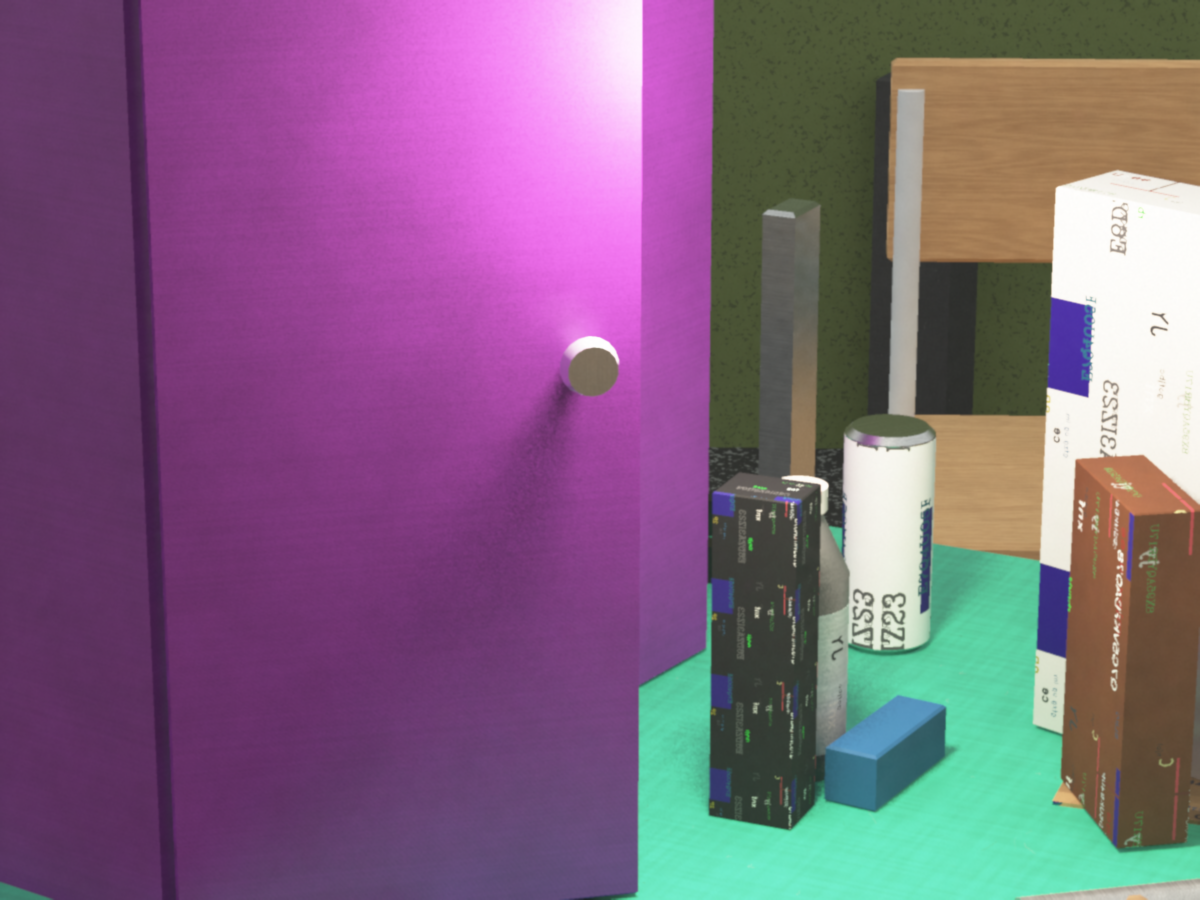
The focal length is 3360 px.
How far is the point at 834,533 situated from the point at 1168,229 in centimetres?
49.9

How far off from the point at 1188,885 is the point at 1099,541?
0.190m

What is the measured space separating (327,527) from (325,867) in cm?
17.3

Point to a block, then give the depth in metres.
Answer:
(885, 753), 1.754 metres

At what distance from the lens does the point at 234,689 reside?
157.8cm

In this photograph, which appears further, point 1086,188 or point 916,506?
point 916,506

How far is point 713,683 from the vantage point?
172.8 centimetres

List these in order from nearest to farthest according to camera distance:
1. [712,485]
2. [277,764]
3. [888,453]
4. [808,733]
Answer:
[277,764] < [808,733] < [888,453] < [712,485]

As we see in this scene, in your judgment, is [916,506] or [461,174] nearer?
[461,174]

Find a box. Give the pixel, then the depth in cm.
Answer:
(1131, 650), 167.5 cm

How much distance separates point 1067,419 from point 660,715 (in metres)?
0.285

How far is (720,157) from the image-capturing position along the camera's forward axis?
191.95 inches

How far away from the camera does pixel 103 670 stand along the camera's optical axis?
159.5 cm

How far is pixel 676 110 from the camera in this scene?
72.54 inches

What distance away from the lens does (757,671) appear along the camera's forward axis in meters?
1.715

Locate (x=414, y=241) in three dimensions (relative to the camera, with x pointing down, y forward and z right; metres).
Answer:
(-0.095, 1.532, -0.085)

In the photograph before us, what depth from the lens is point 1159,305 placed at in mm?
1738

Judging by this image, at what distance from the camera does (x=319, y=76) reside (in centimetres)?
149.9

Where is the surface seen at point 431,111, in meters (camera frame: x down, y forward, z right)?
(-0.153, 1.515, -0.076)
